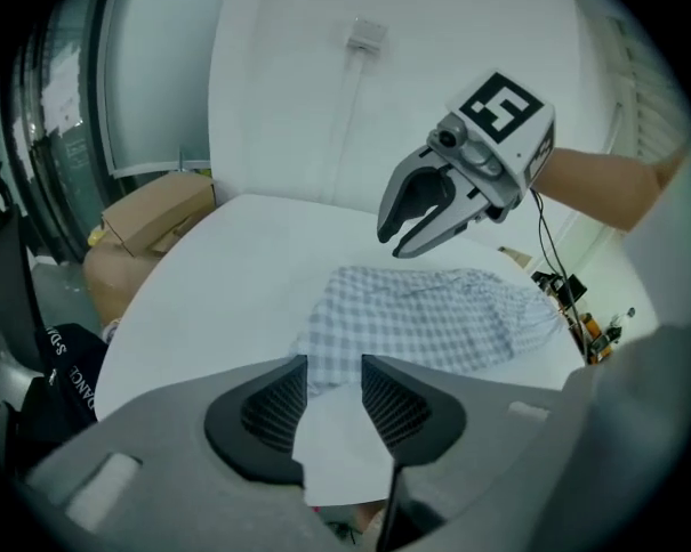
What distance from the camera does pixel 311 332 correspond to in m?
0.21

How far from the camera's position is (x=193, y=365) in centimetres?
14.2

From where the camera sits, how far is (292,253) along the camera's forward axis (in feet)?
1.01

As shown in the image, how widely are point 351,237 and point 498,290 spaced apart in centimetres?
40.0

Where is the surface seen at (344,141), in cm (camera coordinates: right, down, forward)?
(-0.1, -37.4, 40.8)

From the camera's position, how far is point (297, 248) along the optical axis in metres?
0.32

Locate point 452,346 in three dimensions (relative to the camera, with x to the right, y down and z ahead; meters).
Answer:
(0.165, 0.109, 0.233)

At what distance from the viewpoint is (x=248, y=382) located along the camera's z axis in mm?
66

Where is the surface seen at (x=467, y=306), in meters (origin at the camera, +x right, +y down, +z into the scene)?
(0.239, 0.060, 0.297)

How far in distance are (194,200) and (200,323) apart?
32.5cm

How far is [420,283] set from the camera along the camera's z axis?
12.66 inches

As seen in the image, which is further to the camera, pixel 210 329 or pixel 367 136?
pixel 367 136

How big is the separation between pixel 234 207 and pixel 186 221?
126mm

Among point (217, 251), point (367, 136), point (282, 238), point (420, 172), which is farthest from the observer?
point (367, 136)

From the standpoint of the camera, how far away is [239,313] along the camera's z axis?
0.670 ft

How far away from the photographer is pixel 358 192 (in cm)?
52.4

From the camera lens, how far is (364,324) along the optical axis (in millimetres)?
236

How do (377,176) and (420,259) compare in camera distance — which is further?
(377,176)

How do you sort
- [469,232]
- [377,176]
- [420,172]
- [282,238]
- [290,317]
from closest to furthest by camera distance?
[420,172]
[290,317]
[282,238]
[377,176]
[469,232]

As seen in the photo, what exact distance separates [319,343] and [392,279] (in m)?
0.18

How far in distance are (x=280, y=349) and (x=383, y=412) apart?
0.461ft

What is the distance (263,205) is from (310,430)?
0.48 metres
